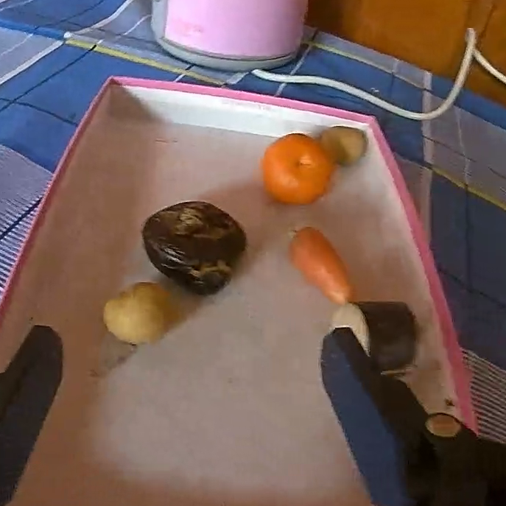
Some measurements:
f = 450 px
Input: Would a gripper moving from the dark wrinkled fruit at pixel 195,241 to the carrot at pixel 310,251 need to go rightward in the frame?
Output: Yes.
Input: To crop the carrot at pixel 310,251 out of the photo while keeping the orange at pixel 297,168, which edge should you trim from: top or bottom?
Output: Bottom.
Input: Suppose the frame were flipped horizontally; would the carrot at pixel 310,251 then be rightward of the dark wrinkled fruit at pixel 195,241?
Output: No.
